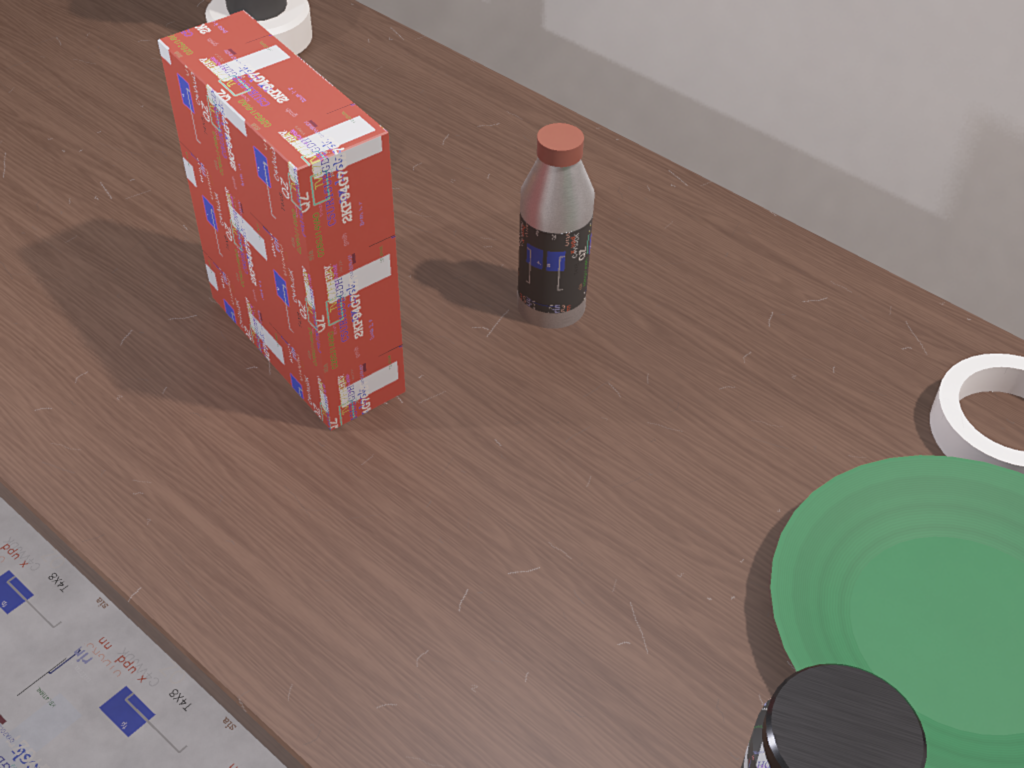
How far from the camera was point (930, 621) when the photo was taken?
715 mm

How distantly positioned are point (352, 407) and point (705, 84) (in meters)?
0.677

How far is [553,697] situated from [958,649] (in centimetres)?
23.3

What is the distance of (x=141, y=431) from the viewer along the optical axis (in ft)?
2.657

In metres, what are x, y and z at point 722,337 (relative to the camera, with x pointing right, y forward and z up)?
(0.150, 0.881, 0.033)

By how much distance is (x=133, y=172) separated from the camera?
39.41 inches

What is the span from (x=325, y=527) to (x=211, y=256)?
222 millimetres

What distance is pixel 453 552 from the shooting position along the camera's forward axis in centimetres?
74.8

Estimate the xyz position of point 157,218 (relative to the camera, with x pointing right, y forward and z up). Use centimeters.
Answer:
(-27.6, 96.1, 12.9)

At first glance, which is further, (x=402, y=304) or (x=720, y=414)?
(x=402, y=304)

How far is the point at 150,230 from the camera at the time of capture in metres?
0.951

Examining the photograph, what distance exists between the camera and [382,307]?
771mm

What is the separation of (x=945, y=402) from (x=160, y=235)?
1.916ft

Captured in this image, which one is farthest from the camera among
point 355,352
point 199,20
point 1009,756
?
point 199,20

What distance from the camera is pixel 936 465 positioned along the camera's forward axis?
0.774 m

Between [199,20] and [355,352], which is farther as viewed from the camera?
[199,20]

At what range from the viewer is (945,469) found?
773 millimetres
